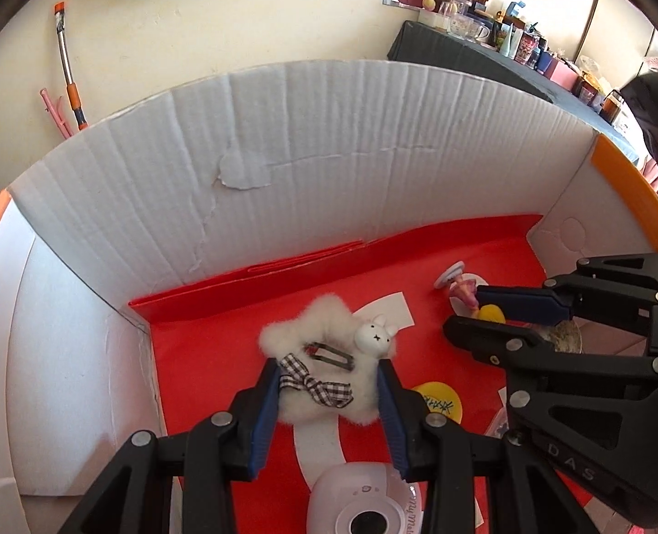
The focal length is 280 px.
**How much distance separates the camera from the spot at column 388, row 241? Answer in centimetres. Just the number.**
13.8

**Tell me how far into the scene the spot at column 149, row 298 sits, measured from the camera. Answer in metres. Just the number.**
0.110

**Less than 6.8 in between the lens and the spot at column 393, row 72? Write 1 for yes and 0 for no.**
1

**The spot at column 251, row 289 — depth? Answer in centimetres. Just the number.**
12.9

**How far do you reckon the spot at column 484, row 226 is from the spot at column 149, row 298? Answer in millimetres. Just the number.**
188

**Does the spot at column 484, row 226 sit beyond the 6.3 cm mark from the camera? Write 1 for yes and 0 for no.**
1

